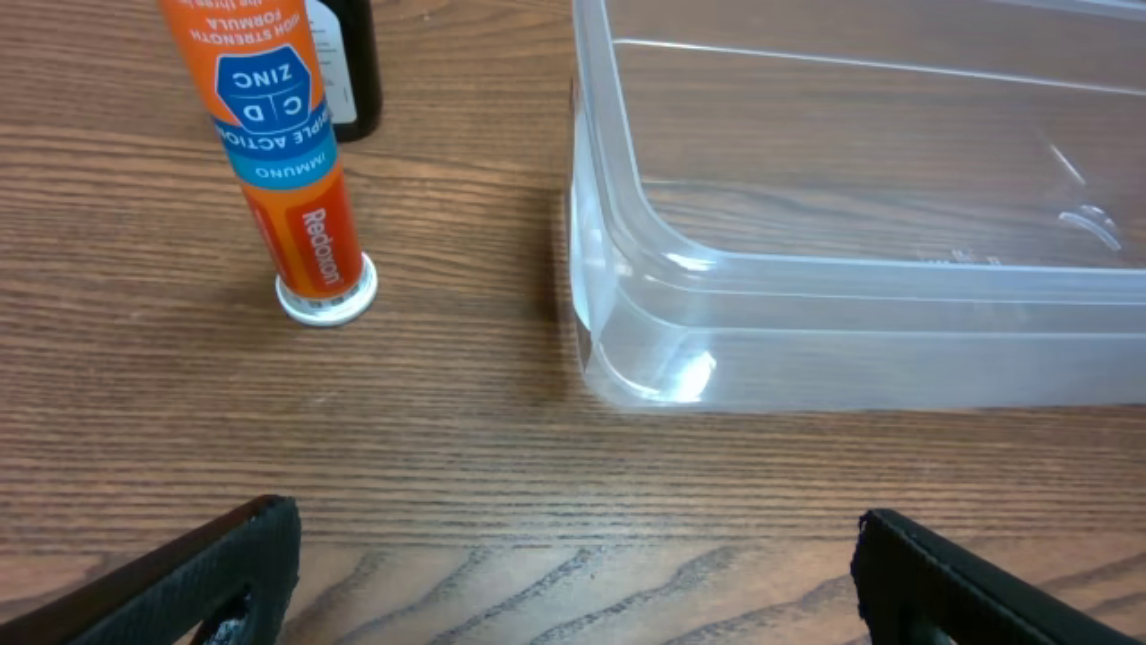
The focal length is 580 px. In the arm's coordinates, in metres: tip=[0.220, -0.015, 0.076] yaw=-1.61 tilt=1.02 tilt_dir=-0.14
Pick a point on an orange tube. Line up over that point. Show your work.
Orange tube: at (244, 42)
Going straight down, the gripper lands at: (521, 598)
Error right in the picture ≈ -0.072 m
Error up in the picture ≈ 0.089 m
Picture right, in the arm's axes = (cos(yaw), sin(yaw)) = (cos(-1.61), sin(-1.61)) = (-0.039, -0.999)
Picture up, in the arm's axes = (-sin(yaw), cos(yaw)) = (0.999, -0.039)
Move = error right × picture right + error up × picture up = -0.072 × (-0.039, -0.999) + 0.089 × (0.999, -0.039) = (0.092, 0.068) m
Target = tip + move = (0.220, -0.015) + (0.092, 0.068) = (0.312, 0.053) m
Distance to move = √(0.092² + 0.068²) = 0.114 m
Lined up to begin with (within 0.02 m)? 0.114 ≥ 0.02, so no
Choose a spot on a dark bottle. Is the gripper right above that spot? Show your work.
Dark bottle: at (355, 115)
Going straight down, the gripper lands at: (521, 598)
Error right in the picture ≈ -0.081 m
Error up in the picture ≈ 0.179 m
Picture right, in the arm's axes = (cos(yaw), sin(yaw)) = (cos(-1.61), sin(-1.61)) = (-0.039, -0.999)
Picture up, in the arm's axes = (-sin(yaw), cos(yaw)) = (0.999, -0.039)
Move = error right × picture right + error up × picture up = -0.081 × (-0.039, -0.999) + 0.179 × (0.999, -0.039) = (0.182, 0.074) m
Target = tip + move = (0.220, -0.015) + (0.182, 0.074) = (0.402, 0.059) m
Distance to move = √(0.182² + 0.074²) = 0.196 m
Lined up (within 0.02 m)? 0.196 ≥ 0.02, so no
